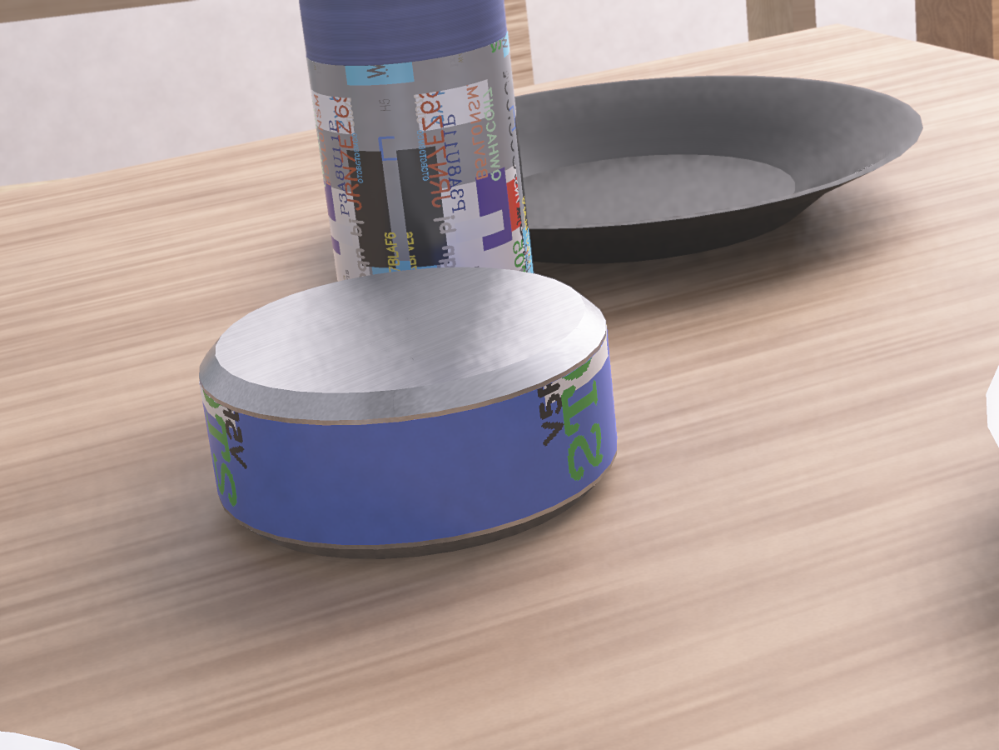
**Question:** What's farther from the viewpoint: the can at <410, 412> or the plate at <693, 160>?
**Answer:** The plate.

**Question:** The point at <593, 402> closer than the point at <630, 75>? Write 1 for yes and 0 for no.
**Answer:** 1

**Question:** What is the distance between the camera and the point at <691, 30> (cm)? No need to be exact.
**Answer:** That's 307 centimeters.

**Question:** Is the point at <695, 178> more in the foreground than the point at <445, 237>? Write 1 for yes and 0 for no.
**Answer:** 0

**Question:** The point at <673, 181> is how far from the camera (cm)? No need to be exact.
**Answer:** It's 63 centimeters away.

